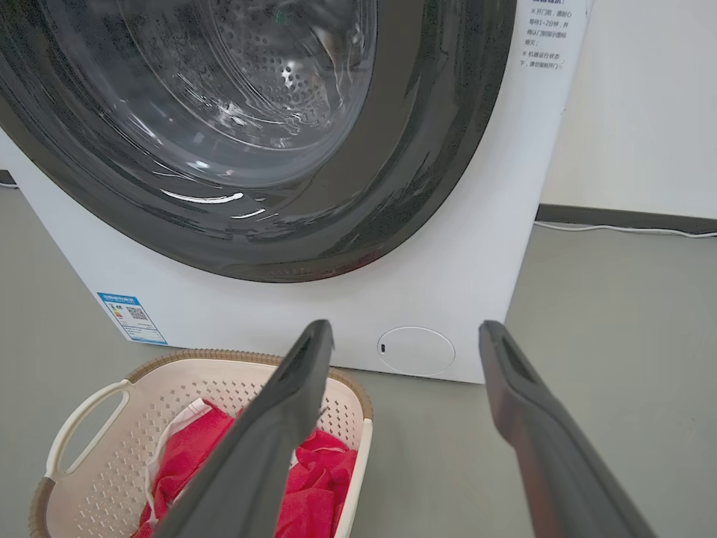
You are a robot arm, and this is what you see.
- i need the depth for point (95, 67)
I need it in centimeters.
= 40.8
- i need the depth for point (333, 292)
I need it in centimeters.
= 49.7
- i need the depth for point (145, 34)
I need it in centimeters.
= 39.7
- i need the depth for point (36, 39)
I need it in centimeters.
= 38.0
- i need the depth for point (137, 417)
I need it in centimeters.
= 45.8
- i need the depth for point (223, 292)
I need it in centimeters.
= 54.4
